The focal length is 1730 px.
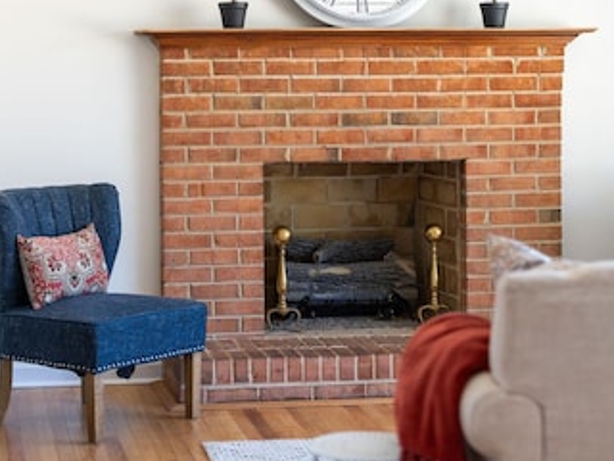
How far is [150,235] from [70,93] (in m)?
0.69

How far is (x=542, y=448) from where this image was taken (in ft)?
12.6

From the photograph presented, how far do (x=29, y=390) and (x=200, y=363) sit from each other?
0.91 m

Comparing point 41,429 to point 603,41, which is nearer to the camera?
point 41,429

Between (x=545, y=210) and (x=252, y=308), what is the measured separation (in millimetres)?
1366

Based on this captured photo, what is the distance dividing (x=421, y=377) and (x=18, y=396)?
11.6 ft

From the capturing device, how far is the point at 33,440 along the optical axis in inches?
249

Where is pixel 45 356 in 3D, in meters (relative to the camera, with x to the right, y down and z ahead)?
(-0.96, 0.46, 6.42)

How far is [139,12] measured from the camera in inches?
288

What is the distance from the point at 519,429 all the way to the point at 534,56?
3.86m

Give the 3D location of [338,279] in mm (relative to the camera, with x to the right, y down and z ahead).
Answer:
(141, 218, 7693)

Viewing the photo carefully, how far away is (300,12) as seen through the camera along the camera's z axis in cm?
744

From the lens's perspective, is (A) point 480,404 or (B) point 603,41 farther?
(B) point 603,41

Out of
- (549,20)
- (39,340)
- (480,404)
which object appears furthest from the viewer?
(549,20)

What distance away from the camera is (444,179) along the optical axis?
25.3 ft

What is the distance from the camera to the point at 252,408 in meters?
6.91

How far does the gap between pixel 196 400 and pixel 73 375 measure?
34.9 inches

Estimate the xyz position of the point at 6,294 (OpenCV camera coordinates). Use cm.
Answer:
(-113, 24, 659)

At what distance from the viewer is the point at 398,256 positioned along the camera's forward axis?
7981mm

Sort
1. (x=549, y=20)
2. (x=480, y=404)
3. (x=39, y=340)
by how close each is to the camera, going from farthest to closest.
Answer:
(x=549, y=20) > (x=39, y=340) > (x=480, y=404)

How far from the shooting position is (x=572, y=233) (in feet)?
25.3

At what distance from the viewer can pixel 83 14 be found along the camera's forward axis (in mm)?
7294

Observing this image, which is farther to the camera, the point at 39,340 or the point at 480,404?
the point at 39,340
